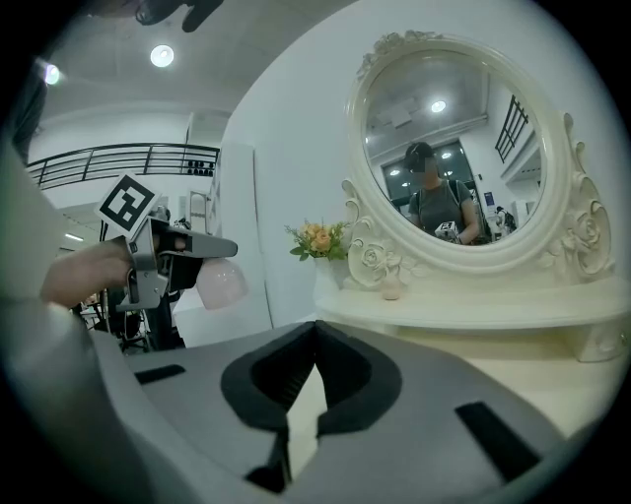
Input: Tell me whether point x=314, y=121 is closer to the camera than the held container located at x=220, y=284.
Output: No
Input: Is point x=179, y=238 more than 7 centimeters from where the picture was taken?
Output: Yes
